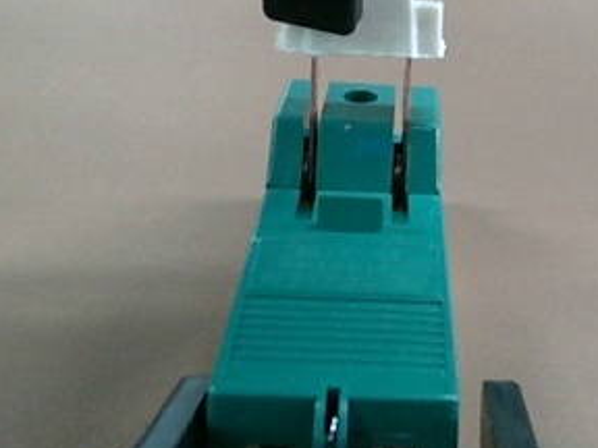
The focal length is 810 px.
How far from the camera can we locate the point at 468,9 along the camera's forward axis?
443mm

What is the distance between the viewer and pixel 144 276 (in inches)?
8.94

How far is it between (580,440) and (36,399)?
0.117 metres

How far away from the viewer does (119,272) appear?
9.00 inches

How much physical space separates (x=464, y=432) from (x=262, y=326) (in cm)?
5.0

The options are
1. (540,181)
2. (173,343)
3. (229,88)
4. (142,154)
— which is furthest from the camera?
(229,88)

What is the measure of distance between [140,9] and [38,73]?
0.103 metres

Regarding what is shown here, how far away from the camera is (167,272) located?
0.746 feet

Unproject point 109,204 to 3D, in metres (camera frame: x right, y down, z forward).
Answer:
(-0.058, -0.007, 0.262)

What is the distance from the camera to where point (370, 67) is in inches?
14.20

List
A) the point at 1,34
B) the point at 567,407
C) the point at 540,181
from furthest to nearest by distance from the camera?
1. the point at 1,34
2. the point at 540,181
3. the point at 567,407

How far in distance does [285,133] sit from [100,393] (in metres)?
0.071

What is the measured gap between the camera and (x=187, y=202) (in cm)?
26.2

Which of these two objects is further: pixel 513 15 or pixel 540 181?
pixel 513 15

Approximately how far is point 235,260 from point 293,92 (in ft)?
0.170

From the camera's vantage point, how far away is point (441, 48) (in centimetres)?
19.0

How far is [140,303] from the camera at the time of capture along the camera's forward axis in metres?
0.216

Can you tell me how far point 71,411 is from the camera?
184mm

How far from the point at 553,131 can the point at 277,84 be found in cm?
12.1

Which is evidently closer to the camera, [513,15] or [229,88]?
[229,88]

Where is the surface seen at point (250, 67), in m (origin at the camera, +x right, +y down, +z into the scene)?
(-0.022, -0.071, 0.367)

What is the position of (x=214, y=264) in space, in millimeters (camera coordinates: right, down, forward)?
(-23, 11, 230)
